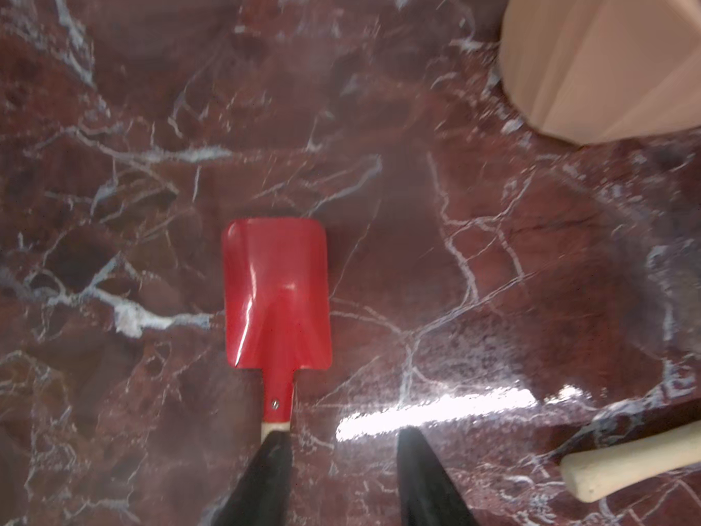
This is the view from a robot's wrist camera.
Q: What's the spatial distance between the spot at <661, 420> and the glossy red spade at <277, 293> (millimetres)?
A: ~251 mm
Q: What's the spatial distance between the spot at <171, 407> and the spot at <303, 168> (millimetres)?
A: ~174 mm
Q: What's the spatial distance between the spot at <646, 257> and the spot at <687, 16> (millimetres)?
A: ~165 mm
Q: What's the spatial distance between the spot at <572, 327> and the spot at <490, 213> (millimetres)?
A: ~85 mm
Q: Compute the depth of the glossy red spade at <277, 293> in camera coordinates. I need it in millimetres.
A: ~215 mm
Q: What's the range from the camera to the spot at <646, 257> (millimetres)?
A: ~221 mm
